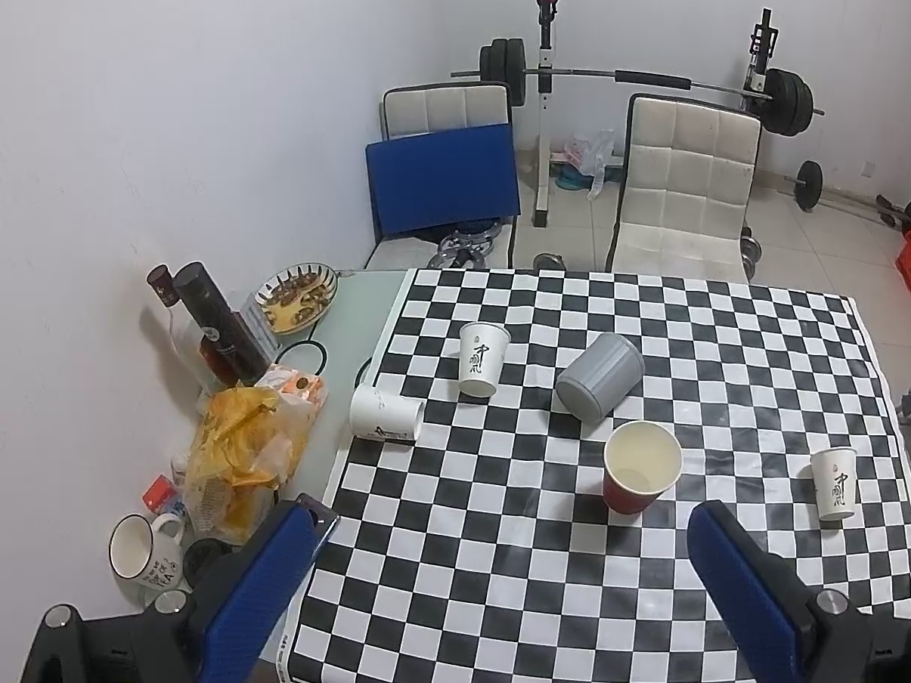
**Question:** Where should a highlight box go to cover the mug, left or right?
**Answer:** left

**Question:** To crop the grey cup at (599,376) out of this picture while leaving the mug in, which edge, right or left, should the crop come from?
**Answer:** right

**Question:** With y pointing up, when moving the mouse from the grey cup at (599,376) to the mug, is the vertical offset positive or negative?
**Answer:** negative

